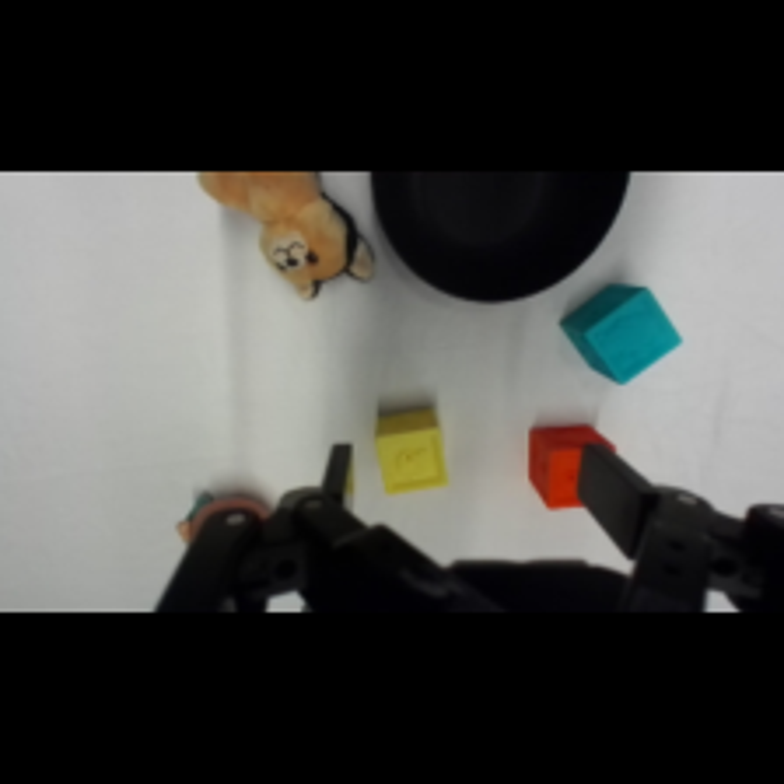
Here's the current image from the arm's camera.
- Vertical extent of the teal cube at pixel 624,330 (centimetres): 5.4
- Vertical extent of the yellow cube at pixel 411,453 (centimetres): 5.1
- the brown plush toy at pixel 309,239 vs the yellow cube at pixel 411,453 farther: yellow cube
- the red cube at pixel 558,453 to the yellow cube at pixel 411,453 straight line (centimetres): 12.6
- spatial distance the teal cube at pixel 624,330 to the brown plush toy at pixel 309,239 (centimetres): 25.0
